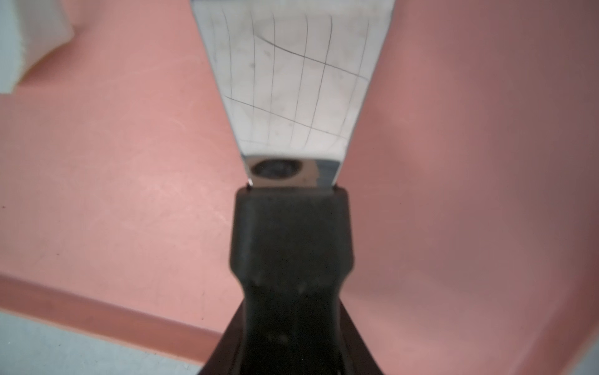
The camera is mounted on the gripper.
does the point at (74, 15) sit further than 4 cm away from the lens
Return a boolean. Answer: true
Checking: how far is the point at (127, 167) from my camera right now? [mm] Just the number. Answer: 95
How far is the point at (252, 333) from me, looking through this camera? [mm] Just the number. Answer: 61
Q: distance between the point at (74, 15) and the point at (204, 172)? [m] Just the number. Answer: 0.071
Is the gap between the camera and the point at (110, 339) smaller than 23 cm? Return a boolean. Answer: true
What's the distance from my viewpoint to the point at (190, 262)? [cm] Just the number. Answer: 10.7
